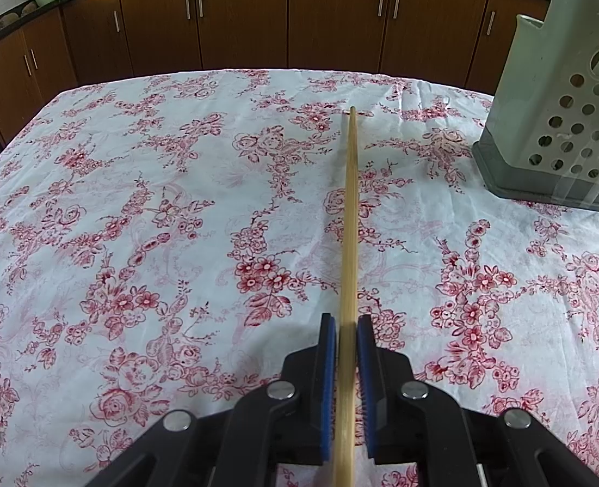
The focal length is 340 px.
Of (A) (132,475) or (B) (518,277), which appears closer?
(A) (132,475)

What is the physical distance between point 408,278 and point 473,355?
0.045 meters

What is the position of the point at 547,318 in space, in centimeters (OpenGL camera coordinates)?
(11.7, -3.7, -12.4)

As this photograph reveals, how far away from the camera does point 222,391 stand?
0.114 metres

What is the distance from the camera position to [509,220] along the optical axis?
0.541 feet

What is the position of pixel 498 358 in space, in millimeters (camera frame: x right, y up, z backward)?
(82, -49, -116)

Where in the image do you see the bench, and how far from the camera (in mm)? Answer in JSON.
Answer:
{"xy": [128, 228], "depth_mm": 166}

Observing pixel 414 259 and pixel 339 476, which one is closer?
pixel 339 476

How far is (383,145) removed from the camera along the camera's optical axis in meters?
0.207

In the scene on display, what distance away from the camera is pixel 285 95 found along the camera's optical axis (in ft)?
0.827

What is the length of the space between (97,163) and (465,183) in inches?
9.86

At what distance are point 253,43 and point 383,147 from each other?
48.89 inches

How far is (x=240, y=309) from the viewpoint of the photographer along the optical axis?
0.136 metres

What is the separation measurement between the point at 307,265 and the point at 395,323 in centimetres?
4.7

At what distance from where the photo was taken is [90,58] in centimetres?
121.7

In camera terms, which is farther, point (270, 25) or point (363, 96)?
point (270, 25)

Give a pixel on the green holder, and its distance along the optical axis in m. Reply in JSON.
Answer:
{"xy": [586, 107], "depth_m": 0.119}

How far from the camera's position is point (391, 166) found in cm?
19.3

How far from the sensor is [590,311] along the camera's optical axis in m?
0.124
